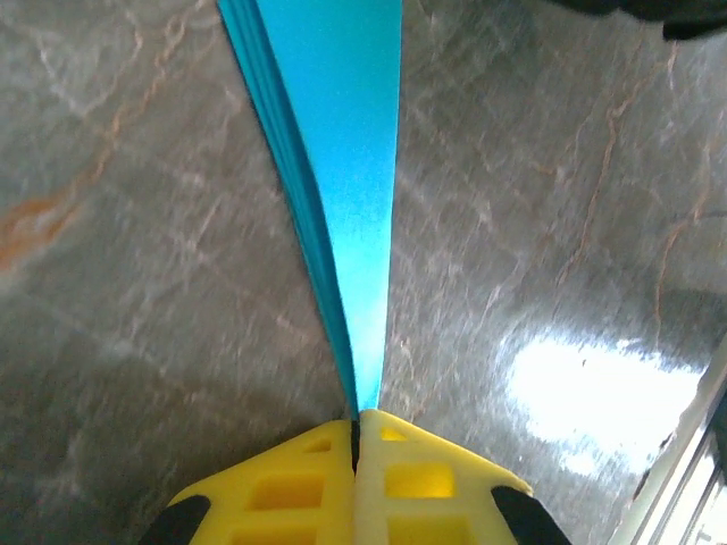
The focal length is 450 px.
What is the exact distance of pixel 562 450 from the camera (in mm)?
146

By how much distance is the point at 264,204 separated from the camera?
8.0cm

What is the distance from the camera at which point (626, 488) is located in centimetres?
17.7

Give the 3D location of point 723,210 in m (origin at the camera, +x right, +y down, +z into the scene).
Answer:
(0.175, -0.030, 0.212)

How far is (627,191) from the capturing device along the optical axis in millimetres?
156

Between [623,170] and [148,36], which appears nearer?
[148,36]

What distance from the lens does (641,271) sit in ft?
0.549

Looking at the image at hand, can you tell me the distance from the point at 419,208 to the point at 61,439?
0.078m

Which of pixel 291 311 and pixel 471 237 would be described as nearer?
pixel 291 311

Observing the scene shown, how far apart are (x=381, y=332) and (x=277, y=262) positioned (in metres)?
0.028

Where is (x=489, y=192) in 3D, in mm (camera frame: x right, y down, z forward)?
(34, -21, 114)

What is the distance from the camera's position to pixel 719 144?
20.2 cm

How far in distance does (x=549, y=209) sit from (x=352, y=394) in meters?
0.080

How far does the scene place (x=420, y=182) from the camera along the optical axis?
0.101 metres

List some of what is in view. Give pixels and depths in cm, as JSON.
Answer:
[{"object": "paper", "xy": [341, 170], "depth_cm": 8.7}]

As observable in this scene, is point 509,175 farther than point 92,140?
Yes

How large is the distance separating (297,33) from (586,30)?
0.101 m

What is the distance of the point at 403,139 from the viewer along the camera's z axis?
97mm
